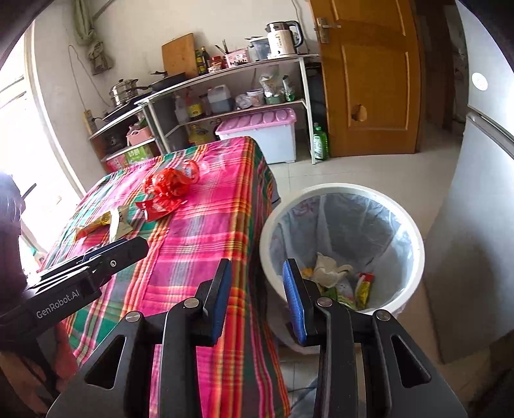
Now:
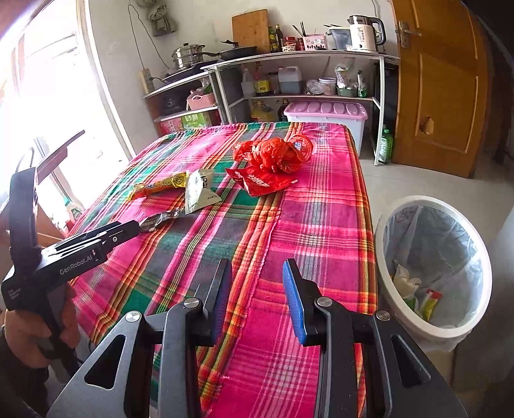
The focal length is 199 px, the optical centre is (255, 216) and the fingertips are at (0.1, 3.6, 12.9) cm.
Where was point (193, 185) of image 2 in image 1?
[113, 221]
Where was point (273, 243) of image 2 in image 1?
[160, 257]
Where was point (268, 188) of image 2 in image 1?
[163, 212]
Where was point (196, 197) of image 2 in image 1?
[115, 230]
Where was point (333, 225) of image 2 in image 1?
[206, 234]
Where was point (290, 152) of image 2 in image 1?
[175, 178]
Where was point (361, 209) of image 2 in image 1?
[235, 214]
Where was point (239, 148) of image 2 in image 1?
[145, 182]
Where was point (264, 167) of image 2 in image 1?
[162, 195]
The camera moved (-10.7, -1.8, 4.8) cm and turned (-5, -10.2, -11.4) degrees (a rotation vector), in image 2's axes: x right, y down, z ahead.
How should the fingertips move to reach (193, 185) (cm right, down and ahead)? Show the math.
Same point in image 1: (113, 221)
Lens distortion: too large to triangulate
Depth by eye ≈ 29.8 cm
Right of the camera ≈ -9.8 cm
Down from the camera ≈ -4.9 cm
Offset = (right, down, depth) − fingertips = (-9.8, -4.9, 29.8) − (0.1, 3.6, 12.9) = (-9.9, -8.5, 16.9) cm
Is that point where the fingertips would close? no
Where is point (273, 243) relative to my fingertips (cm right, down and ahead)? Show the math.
Same point in image 1: (160, 257)
Lens distortion: too large to triangulate
Depth by eye ≈ 20.9 cm
Right of the camera = (x − centre x) × depth ÷ focal length = (273 − 255) × 20.9 ÷ 199 = 1.9 cm
Down from the camera = (y − centre y) × depth ÷ focal length = (243 − 216) × 20.9 ÷ 199 = 2.8 cm
Offset = (right, down, depth) − fingertips = (1.9, 2.8, 20.9) − (0.1, 3.6, 12.9) = (1.8, -0.8, 8.0) cm
Is that point where the fingertips would close? no
